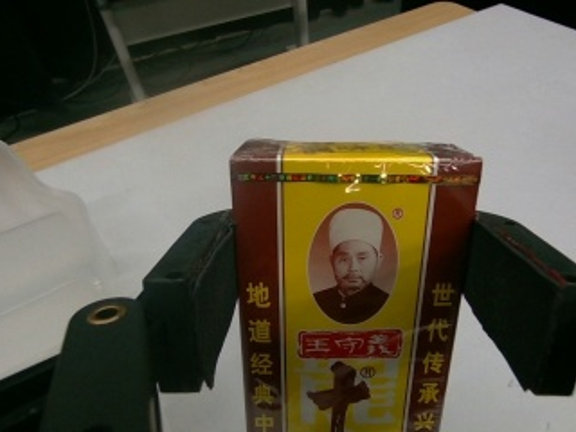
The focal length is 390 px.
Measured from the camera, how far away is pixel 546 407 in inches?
7.02

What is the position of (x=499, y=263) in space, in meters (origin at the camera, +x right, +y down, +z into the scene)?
(0.044, 0.010, 0.079)

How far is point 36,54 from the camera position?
122.3cm

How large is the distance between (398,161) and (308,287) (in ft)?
0.12

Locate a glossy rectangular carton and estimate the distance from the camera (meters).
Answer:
(355, 297), 0.094 meters

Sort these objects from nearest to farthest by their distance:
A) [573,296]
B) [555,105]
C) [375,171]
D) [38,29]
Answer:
[573,296], [375,171], [555,105], [38,29]

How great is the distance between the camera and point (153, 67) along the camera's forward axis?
1706 mm

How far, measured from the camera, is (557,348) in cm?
6.5

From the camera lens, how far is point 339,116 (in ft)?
1.14

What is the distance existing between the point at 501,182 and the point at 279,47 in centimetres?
173.7

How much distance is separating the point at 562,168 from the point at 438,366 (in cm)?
26.2

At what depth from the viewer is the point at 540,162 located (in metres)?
0.29

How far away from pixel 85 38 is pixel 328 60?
1.38 metres

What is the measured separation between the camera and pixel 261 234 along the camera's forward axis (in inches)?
3.59

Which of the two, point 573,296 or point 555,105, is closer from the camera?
point 573,296

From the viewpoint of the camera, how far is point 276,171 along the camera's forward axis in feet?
0.28

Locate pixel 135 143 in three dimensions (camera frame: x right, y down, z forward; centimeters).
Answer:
(-13.1, -6.3, 34.6)

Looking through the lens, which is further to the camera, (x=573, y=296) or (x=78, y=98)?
(x=78, y=98)
